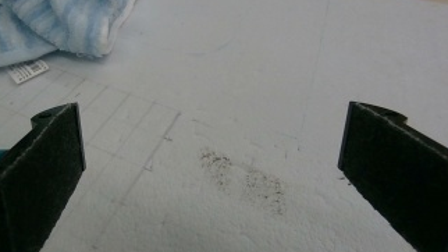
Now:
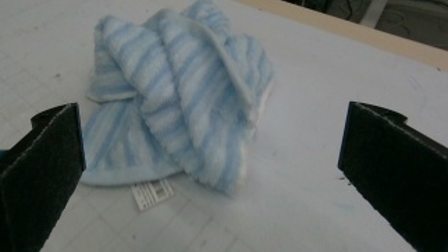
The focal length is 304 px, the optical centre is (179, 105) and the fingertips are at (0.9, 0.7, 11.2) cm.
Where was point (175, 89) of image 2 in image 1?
out of view
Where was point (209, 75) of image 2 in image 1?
out of view
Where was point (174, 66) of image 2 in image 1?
out of view
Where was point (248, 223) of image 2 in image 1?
[117, 76]
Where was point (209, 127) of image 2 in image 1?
out of view
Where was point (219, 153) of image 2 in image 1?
[80, 17]
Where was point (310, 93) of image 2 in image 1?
out of view
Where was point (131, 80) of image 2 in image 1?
out of view
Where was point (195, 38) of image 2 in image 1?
out of view
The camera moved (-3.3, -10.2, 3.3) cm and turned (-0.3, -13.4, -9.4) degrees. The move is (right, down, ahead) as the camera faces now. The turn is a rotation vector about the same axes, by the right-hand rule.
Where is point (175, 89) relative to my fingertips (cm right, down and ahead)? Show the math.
In image 1: out of view, so can't triangulate
Depth by eye ≈ 21.3 cm
Right of the camera = (x - centre x) · depth / focal length = (175 - 179) · 21.3 / 304 = -0.3 cm
Down from the camera = (y - centre y) · depth / focal length = (89 - 105) · 21.3 / 304 = -1.1 cm
Offset = (right, down, depth) - fingertips = (-0.3, -1.1, 21.3) - (0.9, 0.7, 11.2) = (-1.2, -1.8, 10.1) cm
Would the fingertips close on that exact spot? no
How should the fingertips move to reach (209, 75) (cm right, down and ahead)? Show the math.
In image 1: out of view, so can't triangulate
Depth by eye ≈ 21.7 cm
Right of the camera = (x - centre x) · depth / focal length = (209 - 179) · 21.7 / 304 = 2.1 cm
Down from the camera = (y - centre y) · depth / focal length = (75 - 105) · 21.7 / 304 = -2.1 cm
Offset = (right, down, depth) - fingertips = (2.1, -2.1, 21.7) - (0.9, 0.7, 11.2) = (1.2, -2.8, 10.5) cm
Would the fingertips close on that exact spot? no
